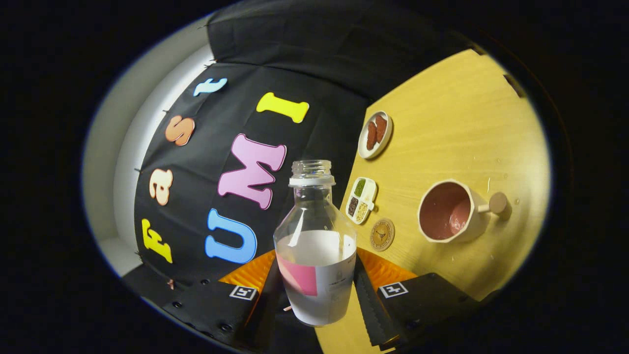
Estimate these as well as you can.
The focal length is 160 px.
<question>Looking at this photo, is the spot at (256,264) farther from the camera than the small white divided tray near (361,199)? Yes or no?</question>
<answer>No</answer>
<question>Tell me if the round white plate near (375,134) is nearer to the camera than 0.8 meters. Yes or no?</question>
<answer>Yes</answer>
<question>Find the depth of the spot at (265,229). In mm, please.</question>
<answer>695</answer>
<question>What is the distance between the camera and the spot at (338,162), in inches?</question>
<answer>31.5</answer>
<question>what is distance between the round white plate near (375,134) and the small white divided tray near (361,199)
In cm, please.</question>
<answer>31.9</answer>
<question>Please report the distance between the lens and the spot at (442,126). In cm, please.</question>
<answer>29.9</answer>
